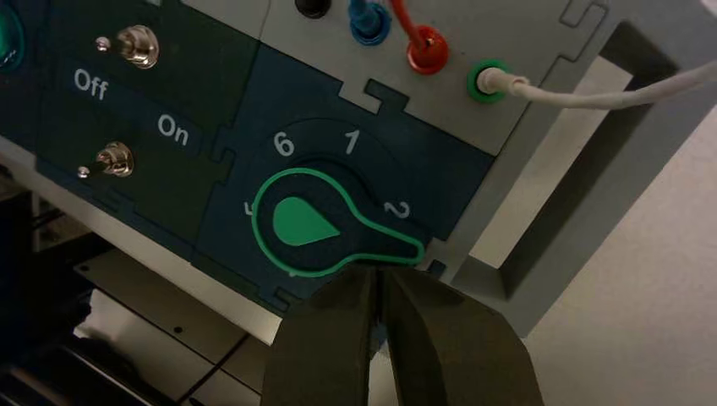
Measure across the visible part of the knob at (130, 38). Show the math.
Real size ≈ 1.5 cm
Edges: (123, 57), (136, 25)
Apparent size = √((136 - 123)² + (57 - 25)²) = 35 px
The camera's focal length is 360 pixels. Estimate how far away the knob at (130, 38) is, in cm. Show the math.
Depth = focal length · real size / apparent size = 360 · 1.5 / 35 = 15.4 cm
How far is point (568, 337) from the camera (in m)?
0.235
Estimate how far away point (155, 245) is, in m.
0.295
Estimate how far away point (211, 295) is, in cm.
29.7
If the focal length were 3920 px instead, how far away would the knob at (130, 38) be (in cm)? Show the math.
Depth = focal length · real size / apparent size = 3920 · 1.5 / 35 = 168.0 cm
